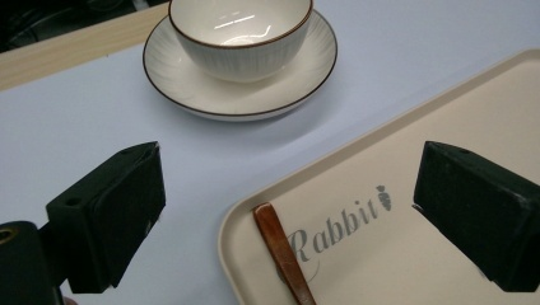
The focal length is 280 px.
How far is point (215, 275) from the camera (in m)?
0.18
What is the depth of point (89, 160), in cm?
22.9
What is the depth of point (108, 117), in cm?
25.3
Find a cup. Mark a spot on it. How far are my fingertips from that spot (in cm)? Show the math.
Where the fingertips would meet: pixel (295, 168), depth ≈ 11.2 cm
Cup: pixel (241, 34), depth ≈ 26.6 cm
Ahead = object depth - fingertip depth = 26.6 - 11.2 = 15.4 cm
Right of the fingertips ≈ -3.7 cm
Down from the fingertips ≈ -12.0 cm
Straight-line distance = √(ahead² + right² + down²) = √(15.4² + (-3.7)² + (-12.0)²) = 19.9 cm
